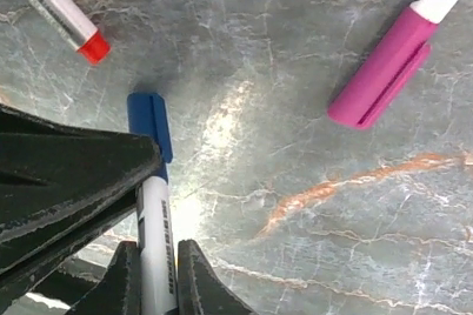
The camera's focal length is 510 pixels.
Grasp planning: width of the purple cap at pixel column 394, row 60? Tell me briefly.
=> Maybe 0.5 in.
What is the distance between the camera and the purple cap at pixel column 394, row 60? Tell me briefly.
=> About 6.1 in.
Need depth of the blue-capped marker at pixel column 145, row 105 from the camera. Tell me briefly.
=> It's roughly 7.0 in from the lens.
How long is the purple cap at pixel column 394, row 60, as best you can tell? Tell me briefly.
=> That's around 1.5 in.
